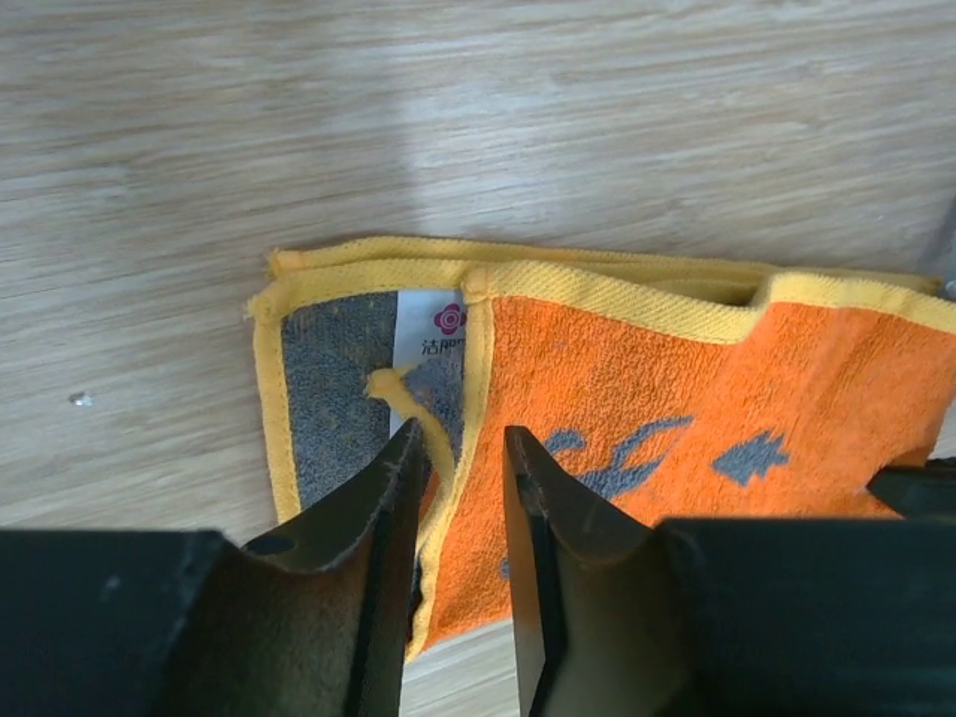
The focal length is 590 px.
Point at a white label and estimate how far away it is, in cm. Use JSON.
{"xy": [429, 317], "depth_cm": 16.2}
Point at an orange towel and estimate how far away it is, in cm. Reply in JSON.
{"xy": [689, 404], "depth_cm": 19.4}
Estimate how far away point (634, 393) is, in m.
0.185
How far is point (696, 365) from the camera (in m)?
0.185
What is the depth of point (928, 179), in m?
0.213
